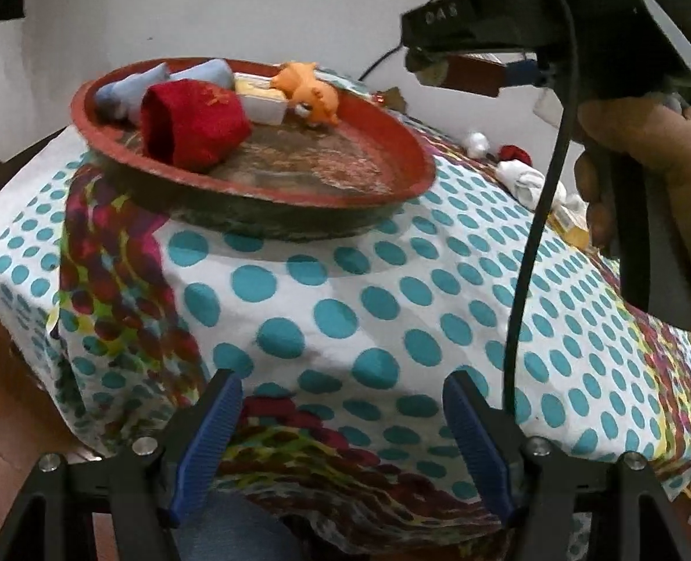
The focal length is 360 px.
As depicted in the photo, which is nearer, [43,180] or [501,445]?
[501,445]

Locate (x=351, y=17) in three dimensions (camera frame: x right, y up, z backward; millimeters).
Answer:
(11, 440, -479)

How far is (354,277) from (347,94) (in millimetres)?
292

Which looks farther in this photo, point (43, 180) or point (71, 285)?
point (43, 180)

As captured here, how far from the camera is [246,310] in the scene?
6.86 inches

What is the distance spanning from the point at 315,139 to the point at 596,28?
298 millimetres

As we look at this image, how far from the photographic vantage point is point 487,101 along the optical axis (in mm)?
529

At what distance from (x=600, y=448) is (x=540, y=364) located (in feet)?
0.274

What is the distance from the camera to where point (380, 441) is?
222 mm

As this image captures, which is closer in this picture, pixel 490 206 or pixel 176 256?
pixel 176 256

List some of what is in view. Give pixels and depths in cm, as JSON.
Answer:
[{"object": "red tray", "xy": [254, 201], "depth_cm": 17.6}, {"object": "red box", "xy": [469, 74], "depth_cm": 21.0}]

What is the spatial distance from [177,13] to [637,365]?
91.0cm

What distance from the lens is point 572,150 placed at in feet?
1.761

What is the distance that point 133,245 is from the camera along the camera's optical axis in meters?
0.185

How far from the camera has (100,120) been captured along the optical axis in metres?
0.235

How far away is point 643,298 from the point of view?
108 millimetres

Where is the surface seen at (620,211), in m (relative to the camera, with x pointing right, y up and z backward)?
(0.114, 0.028, -0.113)

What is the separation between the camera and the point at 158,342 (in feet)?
0.776
